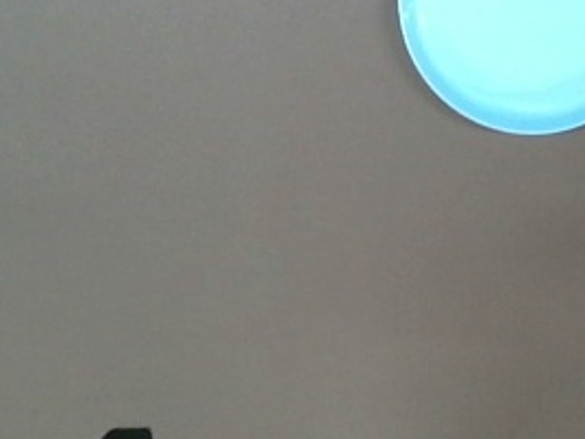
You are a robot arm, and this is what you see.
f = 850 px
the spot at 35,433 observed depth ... 74.6cm
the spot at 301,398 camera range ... 68.5cm
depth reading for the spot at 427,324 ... 64.5cm
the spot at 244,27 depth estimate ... 61.5cm
